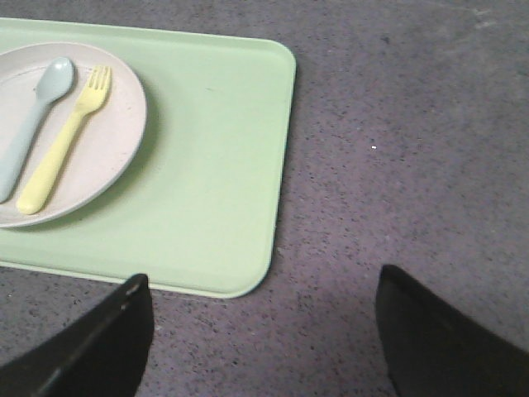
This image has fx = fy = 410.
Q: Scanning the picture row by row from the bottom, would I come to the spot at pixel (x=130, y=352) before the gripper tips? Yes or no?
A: yes
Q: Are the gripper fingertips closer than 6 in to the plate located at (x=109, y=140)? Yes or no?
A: no
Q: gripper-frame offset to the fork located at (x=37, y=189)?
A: left by 7.6 in; down by 2.0 in; forward by 8.7 in
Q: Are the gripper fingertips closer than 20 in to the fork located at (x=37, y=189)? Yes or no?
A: yes
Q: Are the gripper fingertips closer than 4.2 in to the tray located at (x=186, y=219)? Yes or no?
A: no
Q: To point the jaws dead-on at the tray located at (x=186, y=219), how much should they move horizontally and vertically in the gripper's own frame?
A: left by 2.7 in; down by 2.8 in
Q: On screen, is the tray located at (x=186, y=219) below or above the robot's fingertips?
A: above
